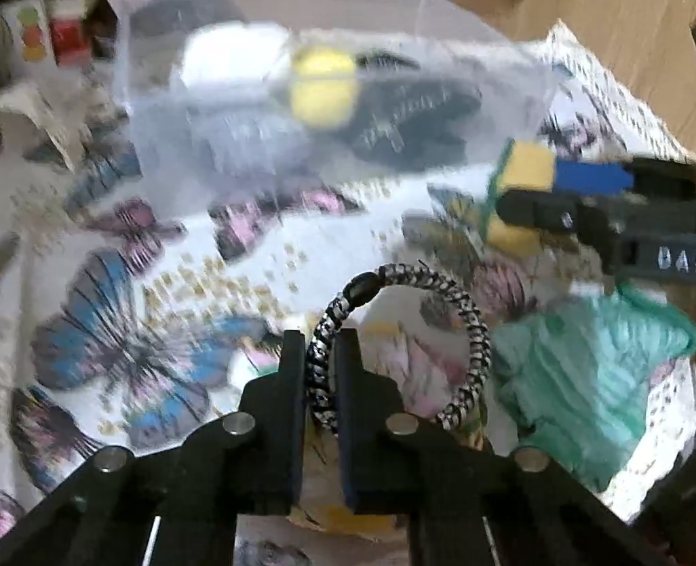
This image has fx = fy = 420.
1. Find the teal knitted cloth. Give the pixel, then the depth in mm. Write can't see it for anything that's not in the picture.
(587, 375), 140 millimetres
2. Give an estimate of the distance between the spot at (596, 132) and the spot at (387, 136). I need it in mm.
around 263 millimetres
